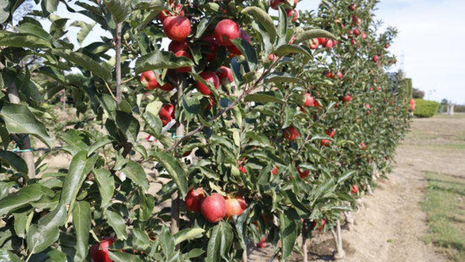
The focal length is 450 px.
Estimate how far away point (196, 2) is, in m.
1.09
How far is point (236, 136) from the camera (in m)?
1.17
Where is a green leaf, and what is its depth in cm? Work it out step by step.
Position in the image: (84, 62)
Endpoints: (54, 48), (111, 75)
Span in the image = sqrt((111 - 54)^2 + (75 - 48)^2) = 63 px
Physical span: about 10.3 cm
Distance = focal length * physical span / span in the image = 450 * 10.3 / 63 = 73.6 cm
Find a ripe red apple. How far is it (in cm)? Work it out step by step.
Position in the image: (213, 208)
Endpoints: (210, 222), (217, 193)
Span in the image = sqrt((217 - 210)^2 + (222 - 193)^2) = 30 px
Physical span: about 6.8 cm
Distance = focal length * physical span / span in the image = 450 * 6.8 / 30 = 102.0 cm
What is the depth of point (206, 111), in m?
1.14
